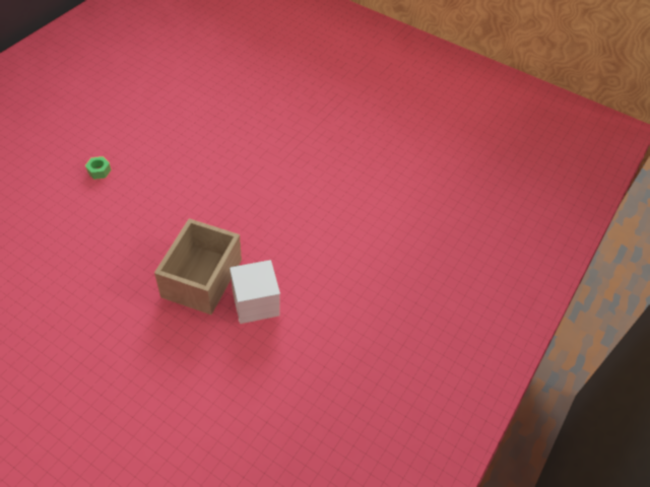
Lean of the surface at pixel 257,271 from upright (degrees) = 90
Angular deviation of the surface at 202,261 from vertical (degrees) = 90
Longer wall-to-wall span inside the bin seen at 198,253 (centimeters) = 7.1
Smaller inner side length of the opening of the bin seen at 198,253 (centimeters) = 5.3
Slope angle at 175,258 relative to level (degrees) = 89
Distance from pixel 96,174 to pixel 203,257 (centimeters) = 18.9
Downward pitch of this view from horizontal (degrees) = 52
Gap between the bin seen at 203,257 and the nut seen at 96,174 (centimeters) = 15.8
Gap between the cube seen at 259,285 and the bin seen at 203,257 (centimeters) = 0.8
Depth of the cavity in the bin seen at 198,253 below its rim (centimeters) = 4.3
